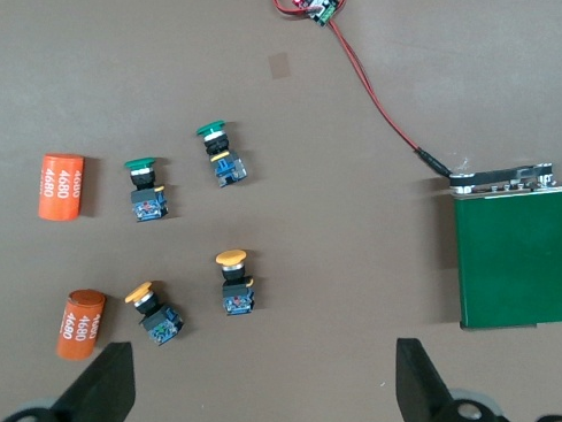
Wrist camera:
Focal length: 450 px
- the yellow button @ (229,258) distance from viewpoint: 564 mm
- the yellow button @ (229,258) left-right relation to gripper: left
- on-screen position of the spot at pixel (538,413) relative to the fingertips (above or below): below
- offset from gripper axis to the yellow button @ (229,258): left 74 mm, then down 69 mm
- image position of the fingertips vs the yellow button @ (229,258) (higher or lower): lower
